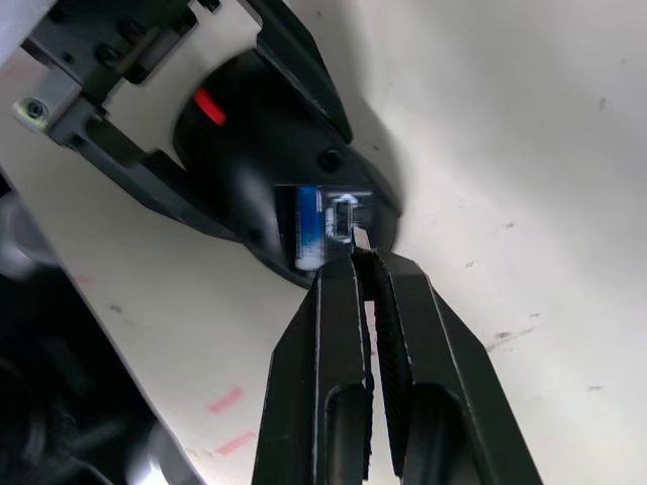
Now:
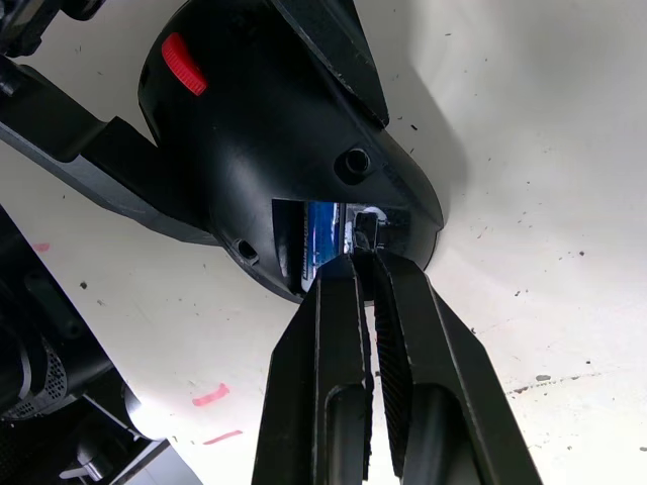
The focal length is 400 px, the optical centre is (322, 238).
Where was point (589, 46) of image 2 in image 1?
[482, 80]
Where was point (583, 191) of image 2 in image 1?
[501, 177]
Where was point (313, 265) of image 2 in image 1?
[306, 245]
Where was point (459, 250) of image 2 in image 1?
[419, 234]
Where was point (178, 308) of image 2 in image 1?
[197, 318]
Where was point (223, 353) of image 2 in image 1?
[236, 355]
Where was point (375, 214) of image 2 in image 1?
[349, 200]
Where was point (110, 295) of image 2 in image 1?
[139, 314]
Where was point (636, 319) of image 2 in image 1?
[563, 273]
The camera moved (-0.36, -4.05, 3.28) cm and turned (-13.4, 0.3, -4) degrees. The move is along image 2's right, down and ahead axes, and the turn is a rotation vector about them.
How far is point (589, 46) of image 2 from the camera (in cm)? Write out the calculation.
Match in image 1: (482, 80)
Lens distortion: small
With the camera's turn undone = (482, 80) rotated by (13.4, -0.3, 4) degrees = (516, -27)
Shift in x = 516 - 589 = -73 px
Pixels from centre = 516 - 322 = 194 px
Depth = (focal length * move right - pixels from centre * move ahead) / shift = (400 * (-0.36) - 194 * 3.28) / (-73) = (-144 - 636.32) / (-73) = -780.32 / (-73) = 10.7 cm
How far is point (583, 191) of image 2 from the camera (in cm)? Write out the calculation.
Match in image 1: (501, 177)
Lens distortion: small
With the camera's turn undone = (501, 177) rotated by (13.4, -0.3, 4) degrees = (517, 90)
Shift in y = 90 - 191 = -101 px
Pixels from centre = 90 - 238 = -148 px
Depth = (focal length * move down - pixels from centre * move ahead) / shift = (400 * (-4.05) - (-148) * 3.28) / (-101) = (-1620 - (-485.44)) / (-101) = -1134.56 / (-101) = 11.2 cm
